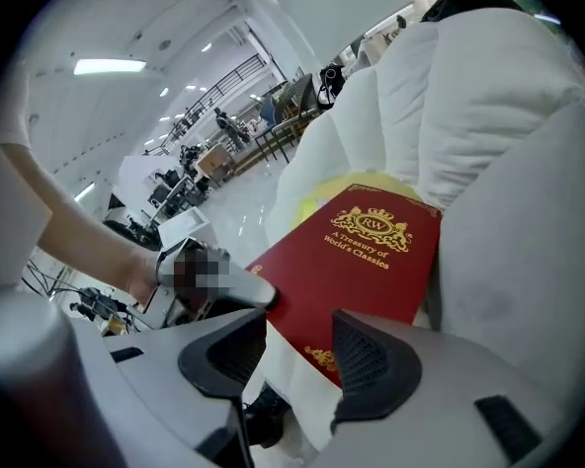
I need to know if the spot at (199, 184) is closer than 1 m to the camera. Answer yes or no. No
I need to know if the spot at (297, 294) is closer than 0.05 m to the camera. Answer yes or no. No
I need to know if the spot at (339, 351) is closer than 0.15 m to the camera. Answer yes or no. Yes
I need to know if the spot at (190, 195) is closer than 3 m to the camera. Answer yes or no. No
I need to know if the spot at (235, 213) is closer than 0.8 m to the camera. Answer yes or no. No
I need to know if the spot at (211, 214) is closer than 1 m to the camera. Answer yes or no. No
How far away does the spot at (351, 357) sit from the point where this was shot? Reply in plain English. Maybe 0.07 m.
